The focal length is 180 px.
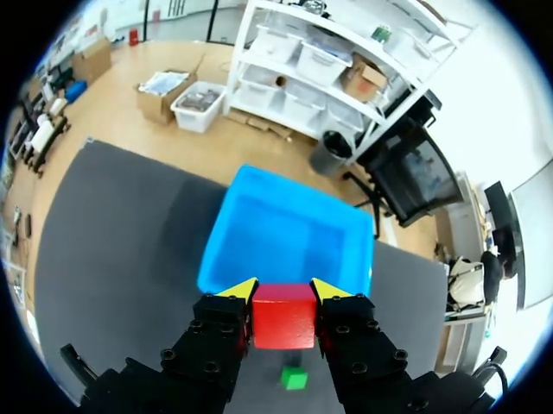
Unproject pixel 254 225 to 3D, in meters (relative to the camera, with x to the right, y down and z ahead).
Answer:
(-0.047, 0.023, 0.283)

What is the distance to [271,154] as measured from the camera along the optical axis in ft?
4.319

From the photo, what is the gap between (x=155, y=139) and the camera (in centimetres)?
103.6

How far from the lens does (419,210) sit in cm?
85.8

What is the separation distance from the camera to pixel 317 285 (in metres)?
0.106

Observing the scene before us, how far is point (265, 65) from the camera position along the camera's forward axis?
0.842m

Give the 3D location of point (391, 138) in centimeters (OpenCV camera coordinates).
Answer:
(67.1, -45.5, 93.1)

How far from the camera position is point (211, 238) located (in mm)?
191

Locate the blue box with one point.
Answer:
[289, 235]

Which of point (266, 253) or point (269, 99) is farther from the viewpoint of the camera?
point (269, 99)

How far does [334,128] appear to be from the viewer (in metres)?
1.212

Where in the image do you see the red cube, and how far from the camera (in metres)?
[284,315], 0.088 metres

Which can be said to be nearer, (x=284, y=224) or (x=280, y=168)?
(x=284, y=224)

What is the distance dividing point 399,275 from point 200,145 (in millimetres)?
1340

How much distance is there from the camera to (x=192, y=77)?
0.986m

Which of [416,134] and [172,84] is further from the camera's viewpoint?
[172,84]

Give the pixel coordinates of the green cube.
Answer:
[295,378]

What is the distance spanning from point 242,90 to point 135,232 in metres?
1.217

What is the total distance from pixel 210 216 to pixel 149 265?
0.413 ft

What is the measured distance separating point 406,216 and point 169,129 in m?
1.763
